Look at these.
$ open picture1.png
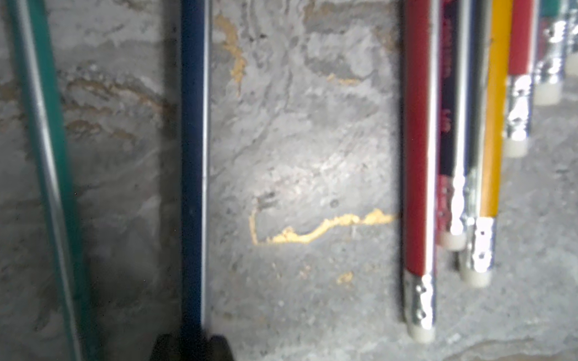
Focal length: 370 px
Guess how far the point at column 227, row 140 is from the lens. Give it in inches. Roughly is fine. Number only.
3

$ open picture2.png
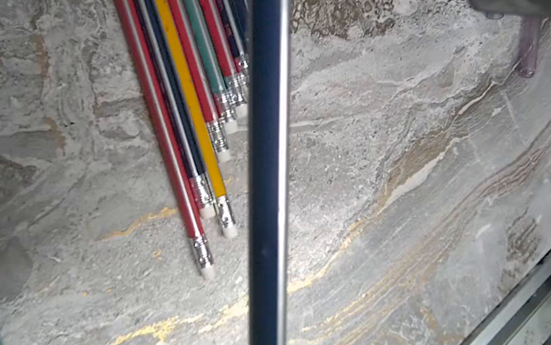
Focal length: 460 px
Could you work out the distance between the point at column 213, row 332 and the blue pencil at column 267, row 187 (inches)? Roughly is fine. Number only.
6

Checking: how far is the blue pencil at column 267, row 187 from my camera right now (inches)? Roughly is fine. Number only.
4

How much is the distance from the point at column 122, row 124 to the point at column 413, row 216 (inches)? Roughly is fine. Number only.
6

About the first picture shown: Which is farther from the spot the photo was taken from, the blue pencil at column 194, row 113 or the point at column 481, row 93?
point at column 481, row 93

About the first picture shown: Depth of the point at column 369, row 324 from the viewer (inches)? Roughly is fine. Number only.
5

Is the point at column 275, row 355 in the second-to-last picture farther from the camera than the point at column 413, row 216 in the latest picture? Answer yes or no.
no

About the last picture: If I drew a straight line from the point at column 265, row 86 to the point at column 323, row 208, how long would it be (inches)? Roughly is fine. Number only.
6

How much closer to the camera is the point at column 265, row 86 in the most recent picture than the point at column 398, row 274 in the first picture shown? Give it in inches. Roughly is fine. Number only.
1

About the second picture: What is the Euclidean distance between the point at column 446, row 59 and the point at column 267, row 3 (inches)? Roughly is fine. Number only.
9

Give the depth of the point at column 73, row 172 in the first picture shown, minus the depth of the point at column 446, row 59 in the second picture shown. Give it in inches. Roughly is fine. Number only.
-8

